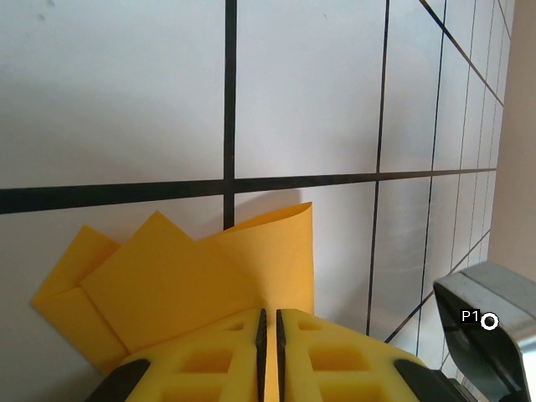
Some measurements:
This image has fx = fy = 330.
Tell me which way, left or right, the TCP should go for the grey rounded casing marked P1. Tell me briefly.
From what I can see, right.
